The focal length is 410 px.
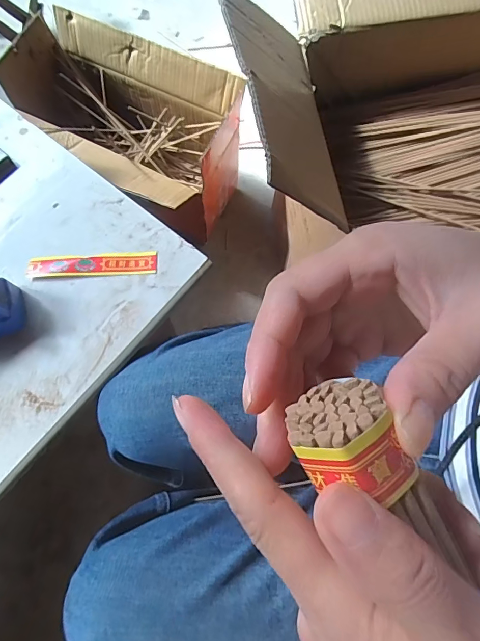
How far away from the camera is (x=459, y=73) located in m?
0.635

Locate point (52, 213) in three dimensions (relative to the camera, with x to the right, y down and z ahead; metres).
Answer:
(-0.212, -0.121, 0.437)

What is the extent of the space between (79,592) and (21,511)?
499 mm

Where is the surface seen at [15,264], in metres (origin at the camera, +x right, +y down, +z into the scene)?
(-0.241, -0.061, 0.418)

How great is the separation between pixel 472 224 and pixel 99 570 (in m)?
0.620

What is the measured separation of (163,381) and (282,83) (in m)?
0.342

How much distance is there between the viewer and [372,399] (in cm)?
12.5

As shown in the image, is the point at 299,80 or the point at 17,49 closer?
the point at 299,80

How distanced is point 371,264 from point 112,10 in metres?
1.462

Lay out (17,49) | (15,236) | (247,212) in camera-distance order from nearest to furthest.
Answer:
(15,236) < (17,49) < (247,212)

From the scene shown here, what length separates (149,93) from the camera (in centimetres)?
76.8

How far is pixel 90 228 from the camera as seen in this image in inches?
17.13

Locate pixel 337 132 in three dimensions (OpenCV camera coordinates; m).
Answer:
(0.154, -0.299, 0.627)

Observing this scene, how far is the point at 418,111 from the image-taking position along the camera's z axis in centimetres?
64.3

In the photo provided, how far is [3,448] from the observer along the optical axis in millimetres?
370

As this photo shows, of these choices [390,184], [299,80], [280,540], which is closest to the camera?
[280,540]

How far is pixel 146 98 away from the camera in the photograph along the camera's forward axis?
0.783 metres

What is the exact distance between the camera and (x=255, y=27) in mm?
445

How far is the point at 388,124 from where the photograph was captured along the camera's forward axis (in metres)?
0.635

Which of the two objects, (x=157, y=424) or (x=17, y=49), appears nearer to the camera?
(x=157, y=424)

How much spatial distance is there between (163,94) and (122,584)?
77.2cm

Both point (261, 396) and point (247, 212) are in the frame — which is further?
point (247, 212)

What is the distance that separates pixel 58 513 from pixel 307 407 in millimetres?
778
